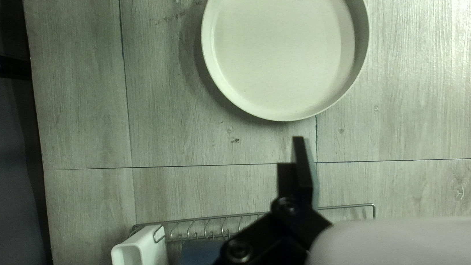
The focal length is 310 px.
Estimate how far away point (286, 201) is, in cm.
10.7
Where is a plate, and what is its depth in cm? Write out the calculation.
Pixel: (284, 53)
Edge pixels: (204, 58), (365, 58)
Apparent size = 365 - 204 = 161 px
Actual size ≈ 24.2 cm
Depth = focal length · actual size / apparent size = 310 · 24.2 / 161 = 46.6 cm
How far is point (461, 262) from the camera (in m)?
0.069
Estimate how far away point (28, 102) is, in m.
0.526
